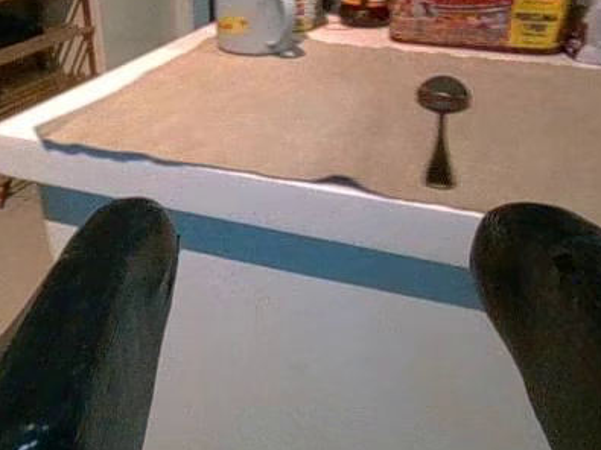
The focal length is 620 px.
camera range to the spot at pixel (155, 227) (centimeters) = 9.2
distance the spot at pixel (279, 107) to the spot at pixel (318, 248) (centimeters) = 13.3
3D distance between the spot at pixel (365, 23) and the spot at pixel (155, 227) (centimeters) = 64.8
distance camera to the spot at pixel (282, 139) (centimeters) = 40.5
camera range to the spot at pixel (560, 117) (centimeters) = 45.2
